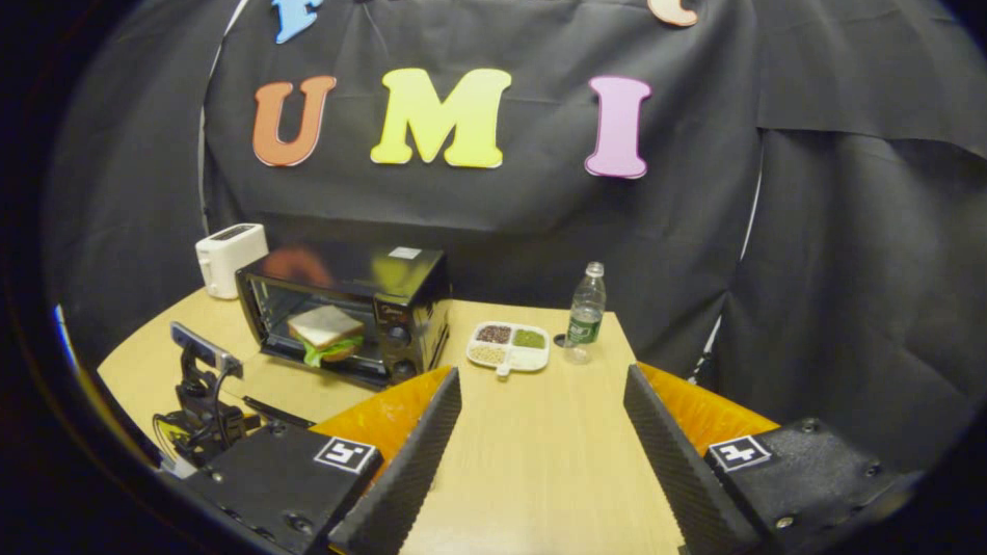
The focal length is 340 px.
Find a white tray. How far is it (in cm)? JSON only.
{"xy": [515, 358], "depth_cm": 58.2}
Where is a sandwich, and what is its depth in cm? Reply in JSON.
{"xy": [330, 332], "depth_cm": 45.2}
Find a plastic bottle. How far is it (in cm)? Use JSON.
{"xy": [589, 295], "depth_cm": 56.3}
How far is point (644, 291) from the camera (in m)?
0.823
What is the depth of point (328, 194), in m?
0.715
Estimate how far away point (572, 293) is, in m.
0.822
